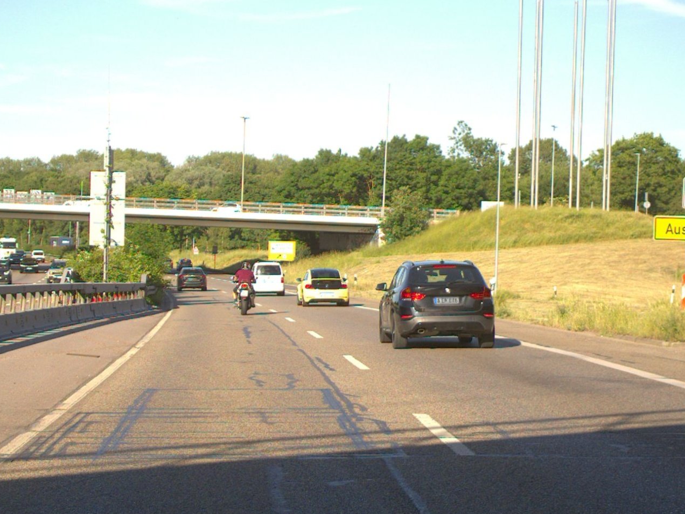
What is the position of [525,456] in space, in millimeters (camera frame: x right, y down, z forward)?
(1425, 1543, 14438)

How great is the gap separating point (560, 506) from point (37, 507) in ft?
10.6

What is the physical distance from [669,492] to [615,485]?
44 centimetres

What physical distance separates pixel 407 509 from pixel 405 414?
281 inches

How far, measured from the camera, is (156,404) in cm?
1949

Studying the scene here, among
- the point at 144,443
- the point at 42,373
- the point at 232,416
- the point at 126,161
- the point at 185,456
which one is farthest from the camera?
the point at 126,161

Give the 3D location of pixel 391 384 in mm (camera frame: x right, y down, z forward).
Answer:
(607, 1573, 22953)

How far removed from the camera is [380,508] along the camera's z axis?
11.2 metres

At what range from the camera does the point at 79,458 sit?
554 inches

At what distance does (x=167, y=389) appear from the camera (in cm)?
2168

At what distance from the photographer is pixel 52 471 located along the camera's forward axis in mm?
13162

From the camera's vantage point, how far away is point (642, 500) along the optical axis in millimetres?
11747

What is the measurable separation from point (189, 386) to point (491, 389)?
364 centimetres

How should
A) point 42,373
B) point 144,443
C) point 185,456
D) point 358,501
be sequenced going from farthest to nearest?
point 42,373
point 144,443
point 185,456
point 358,501

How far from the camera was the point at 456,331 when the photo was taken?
30.7 m

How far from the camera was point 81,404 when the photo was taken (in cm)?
1919

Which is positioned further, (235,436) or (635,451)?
(235,436)

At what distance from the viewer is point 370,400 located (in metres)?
20.1

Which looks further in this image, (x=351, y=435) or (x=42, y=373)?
(x=42, y=373)

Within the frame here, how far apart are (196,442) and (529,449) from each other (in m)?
2.74

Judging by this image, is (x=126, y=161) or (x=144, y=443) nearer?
(x=144, y=443)

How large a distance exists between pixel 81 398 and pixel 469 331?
38.6ft

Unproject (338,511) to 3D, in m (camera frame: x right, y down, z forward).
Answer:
(-0.02, 1.52, 11.09)
